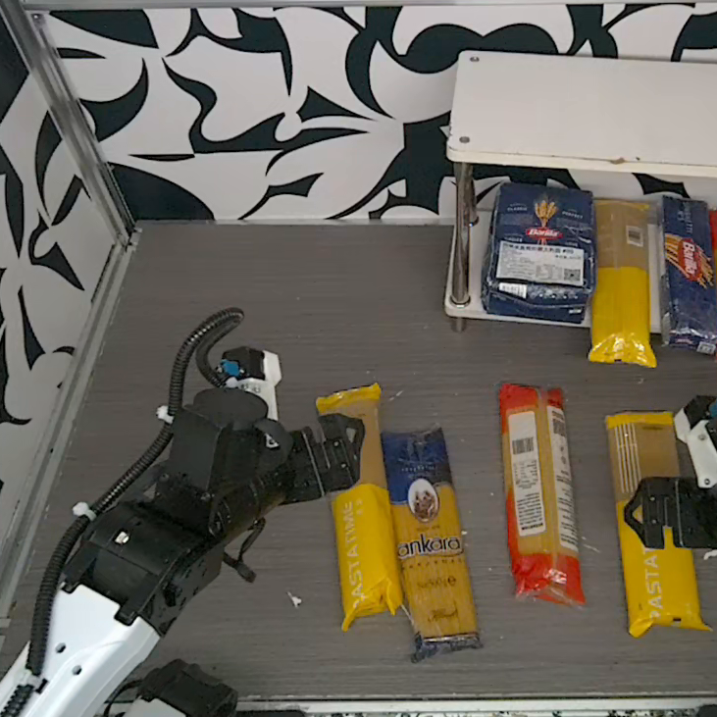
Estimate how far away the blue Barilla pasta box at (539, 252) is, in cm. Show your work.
Opposite edges: (485, 249), (593, 255)
Real size ≈ 14.6 cm
Apparent size = √((593 − 485)² + (255 − 249)²) = 108 px
Focal length ≈ 740 px
Depth = focal length × real size ÷ apparent size = 740 × 14.6 ÷ 108 = 100.0 cm
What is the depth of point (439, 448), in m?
0.953
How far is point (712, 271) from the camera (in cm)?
104.8
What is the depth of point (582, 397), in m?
1.020
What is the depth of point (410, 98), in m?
1.082
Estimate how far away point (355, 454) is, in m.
0.701
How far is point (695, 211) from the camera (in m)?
1.130
